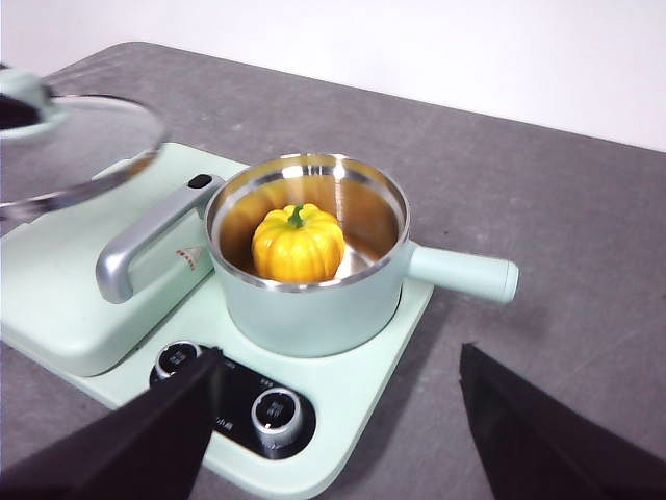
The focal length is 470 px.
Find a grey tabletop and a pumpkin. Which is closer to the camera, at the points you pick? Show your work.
Grey tabletop: pixel (583, 208), depth: about 56.9 cm
Pumpkin: pixel (297, 244), depth: about 38.4 cm
Depths: 38.4 < 56.9
Answer: pumpkin
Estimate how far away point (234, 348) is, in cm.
36.7
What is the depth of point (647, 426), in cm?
37.3
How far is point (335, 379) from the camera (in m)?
0.347
